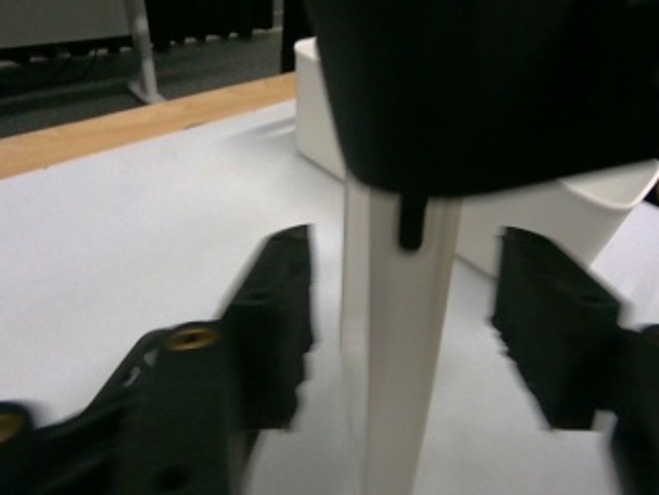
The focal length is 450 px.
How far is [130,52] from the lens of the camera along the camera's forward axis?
211.9cm

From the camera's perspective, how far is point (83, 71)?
191.5cm

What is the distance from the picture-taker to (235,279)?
0.29 m

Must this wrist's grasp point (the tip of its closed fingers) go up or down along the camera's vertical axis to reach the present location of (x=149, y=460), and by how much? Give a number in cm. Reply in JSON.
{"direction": "down", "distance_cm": 1.7}

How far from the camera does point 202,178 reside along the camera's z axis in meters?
0.37

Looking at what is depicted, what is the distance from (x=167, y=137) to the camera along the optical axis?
41.3cm

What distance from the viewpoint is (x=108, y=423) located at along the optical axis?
6.6 centimetres

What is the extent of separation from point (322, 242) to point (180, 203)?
111 millimetres

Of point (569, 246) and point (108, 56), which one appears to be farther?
point (108, 56)

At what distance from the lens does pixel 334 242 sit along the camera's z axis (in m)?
0.33

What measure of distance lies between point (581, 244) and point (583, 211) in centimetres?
2.4

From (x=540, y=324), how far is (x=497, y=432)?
17.7 cm

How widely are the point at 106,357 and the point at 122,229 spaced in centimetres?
10.4

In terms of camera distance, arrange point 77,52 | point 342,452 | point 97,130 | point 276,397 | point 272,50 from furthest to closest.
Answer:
point 272,50, point 77,52, point 97,130, point 342,452, point 276,397

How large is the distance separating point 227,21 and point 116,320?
7.942 feet

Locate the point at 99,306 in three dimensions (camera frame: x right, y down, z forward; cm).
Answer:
(-13.0, 3.4, 26.4)

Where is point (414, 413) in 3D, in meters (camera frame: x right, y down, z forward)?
(0.019, 0.036, 0.096)

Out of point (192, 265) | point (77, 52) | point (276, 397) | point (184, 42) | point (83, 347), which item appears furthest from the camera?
point (184, 42)

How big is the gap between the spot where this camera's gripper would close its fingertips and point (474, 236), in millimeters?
214

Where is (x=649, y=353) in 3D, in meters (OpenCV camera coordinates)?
(0.050, 0.017, 0.066)

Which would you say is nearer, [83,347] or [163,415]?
[163,415]

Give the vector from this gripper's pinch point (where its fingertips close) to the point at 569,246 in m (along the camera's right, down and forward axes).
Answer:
(0.128, -0.007, 0.150)

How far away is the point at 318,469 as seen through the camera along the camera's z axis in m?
0.21

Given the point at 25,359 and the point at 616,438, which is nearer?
the point at 616,438

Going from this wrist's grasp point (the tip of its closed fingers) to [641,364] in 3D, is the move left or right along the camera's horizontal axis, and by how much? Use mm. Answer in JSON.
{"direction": "right", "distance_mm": 28}

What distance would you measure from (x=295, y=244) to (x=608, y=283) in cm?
32.7

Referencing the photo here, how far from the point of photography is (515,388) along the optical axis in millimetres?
252
